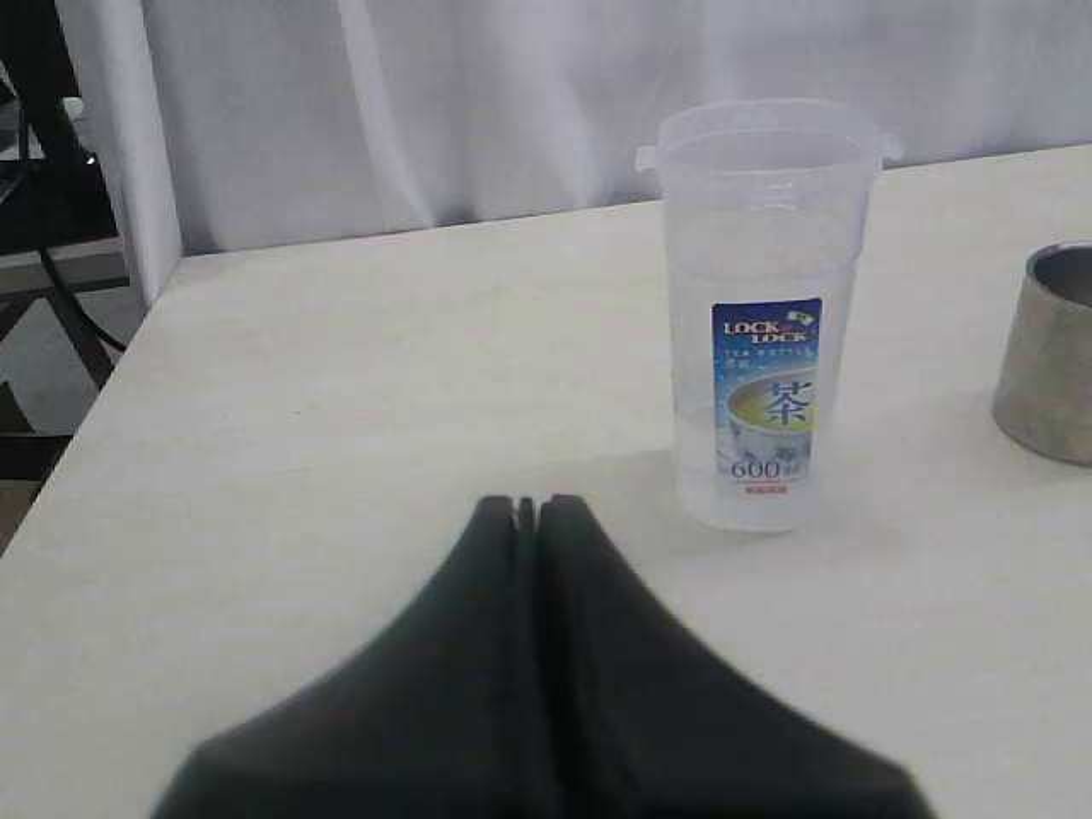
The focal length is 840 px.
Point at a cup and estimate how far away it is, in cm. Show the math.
Location: (1050, 359)
Edge pixels: (1041, 249), (1041, 456)
Size in the image = 456 - 249 = 207 px
True size: about 9.4 cm
Distance = focal length * true size / size in the image = 840 * 9.4 / 207 = 38.1 cm
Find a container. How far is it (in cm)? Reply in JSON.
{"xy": [768, 307], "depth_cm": 30.0}
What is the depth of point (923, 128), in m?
0.669
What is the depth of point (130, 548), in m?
0.395
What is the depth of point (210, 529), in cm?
39.9
